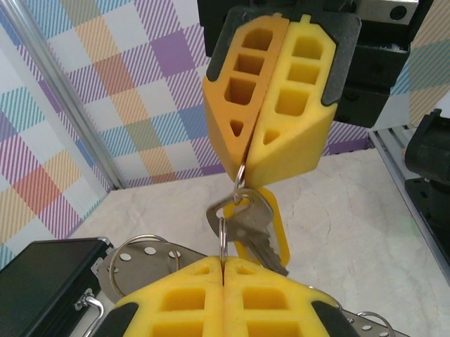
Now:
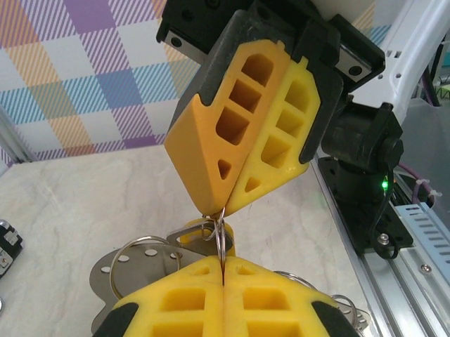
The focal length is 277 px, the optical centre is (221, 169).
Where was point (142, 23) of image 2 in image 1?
hidden
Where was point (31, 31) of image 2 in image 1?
[129, 80]
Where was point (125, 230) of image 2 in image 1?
[204, 251]
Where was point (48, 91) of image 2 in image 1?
[139, 127]
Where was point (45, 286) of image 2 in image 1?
hidden
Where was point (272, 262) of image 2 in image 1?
[356, 292]
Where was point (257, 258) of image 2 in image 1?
[339, 286]
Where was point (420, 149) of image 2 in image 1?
out of view
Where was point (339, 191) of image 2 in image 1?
[434, 215]
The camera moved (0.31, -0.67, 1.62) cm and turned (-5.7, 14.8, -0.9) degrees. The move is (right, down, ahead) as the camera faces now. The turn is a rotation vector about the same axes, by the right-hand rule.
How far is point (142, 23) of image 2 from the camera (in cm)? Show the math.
In image 1: hidden, so can't triangulate
Depth: about 57.5 cm
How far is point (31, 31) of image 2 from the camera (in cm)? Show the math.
In image 1: (129, 80)
Lens distortion: small
With the camera's turn undone = (129, 80) rotated by (5.7, -14.8, 0.9) degrees = (36, 31)
Shift in x = 36 - 31 = 5 px, too small to triangulate
Depth: about 58.8 cm
